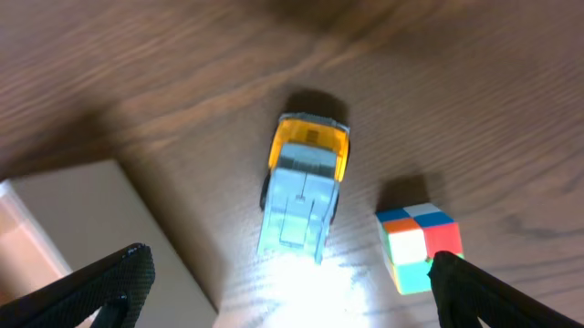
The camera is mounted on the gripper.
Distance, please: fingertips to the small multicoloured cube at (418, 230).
6.0 in.
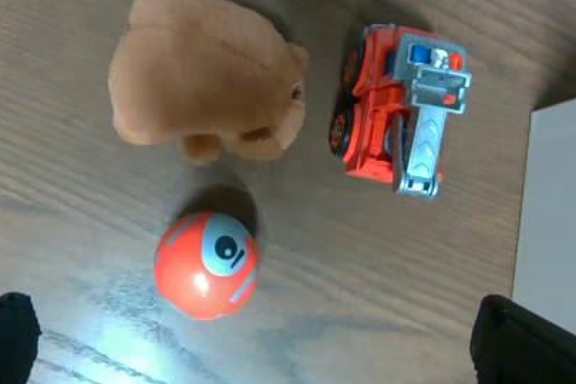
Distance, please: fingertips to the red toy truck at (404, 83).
7.1 in.
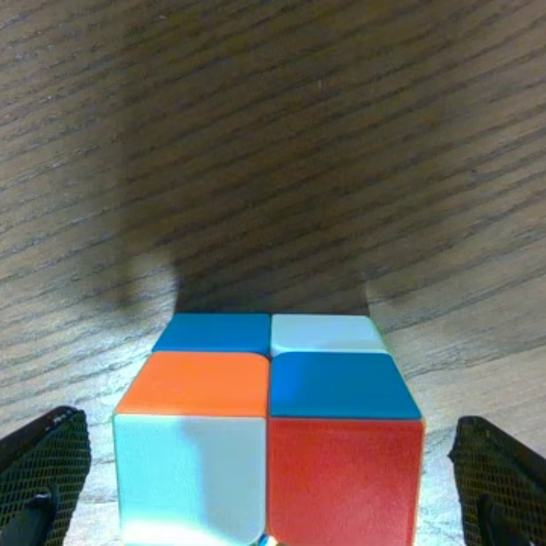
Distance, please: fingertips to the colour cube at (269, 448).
0.9 in.
